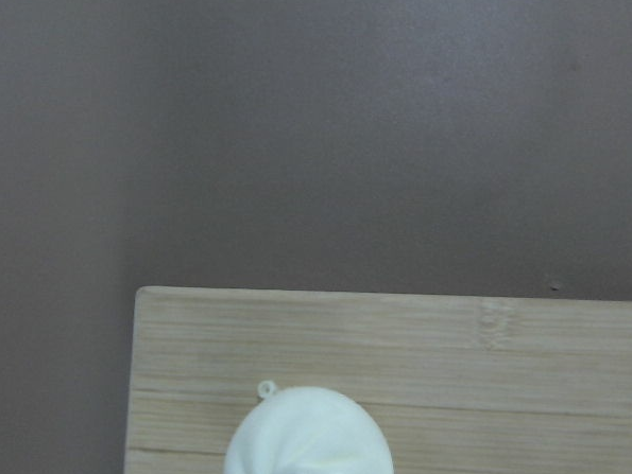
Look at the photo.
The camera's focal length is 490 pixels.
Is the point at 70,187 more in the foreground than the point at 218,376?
No.
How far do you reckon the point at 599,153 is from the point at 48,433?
Around 0.270 metres.
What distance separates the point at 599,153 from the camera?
Around 0.208 metres.
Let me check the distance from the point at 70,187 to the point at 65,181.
Around 0.004 metres.
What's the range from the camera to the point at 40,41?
Around 0.235 metres.
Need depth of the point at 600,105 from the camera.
Around 0.209 metres.
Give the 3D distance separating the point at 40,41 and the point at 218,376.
Around 0.180 metres.
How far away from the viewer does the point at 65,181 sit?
Around 0.229 metres.
